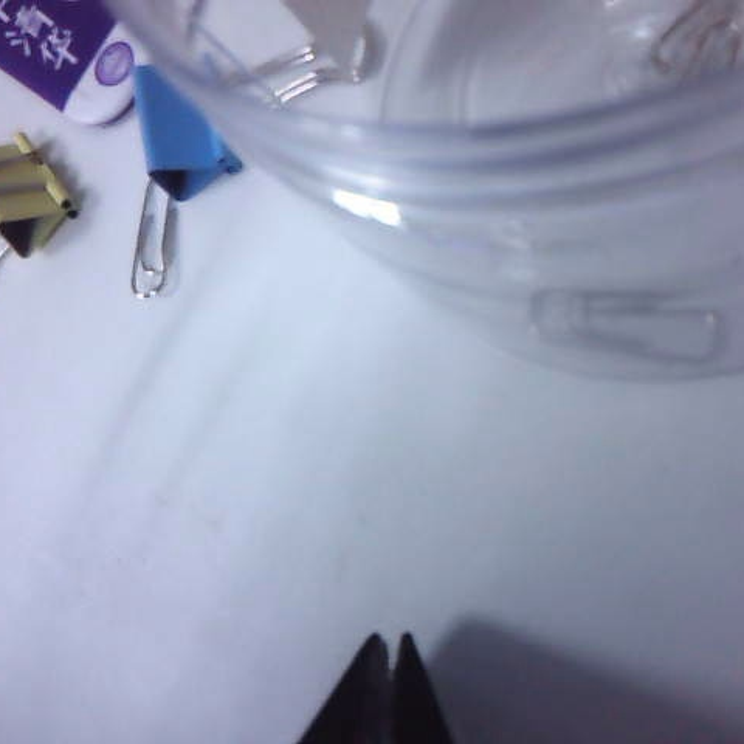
**How far does the arm still need to advance before the fingertips are even with the small blue binder clip at pixel (189, 155) (inches)? No need to be exact.**
3

**Is the closest approach of the TCP's axis to the small blue binder clip at pixel (189, 155) within 2 inches? True or false?**
False.

